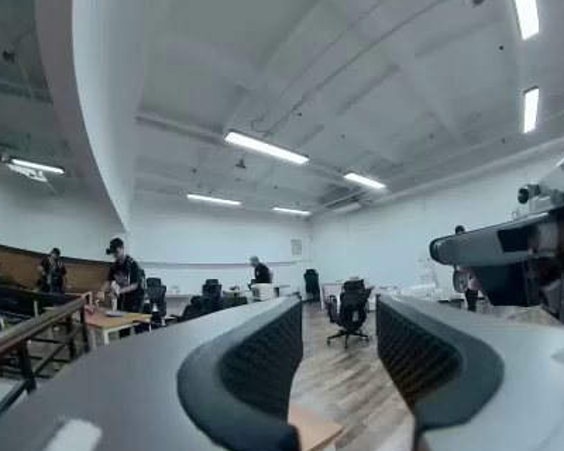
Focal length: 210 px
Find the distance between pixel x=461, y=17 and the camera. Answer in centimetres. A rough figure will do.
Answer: 124 centimetres
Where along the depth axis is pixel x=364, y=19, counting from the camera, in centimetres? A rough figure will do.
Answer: 166 centimetres
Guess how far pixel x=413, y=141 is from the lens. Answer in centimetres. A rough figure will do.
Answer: 395 centimetres
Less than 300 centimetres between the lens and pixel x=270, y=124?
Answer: No
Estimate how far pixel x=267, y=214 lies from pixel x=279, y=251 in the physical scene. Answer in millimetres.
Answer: 1302 millimetres
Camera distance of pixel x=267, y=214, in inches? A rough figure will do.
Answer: 290 inches
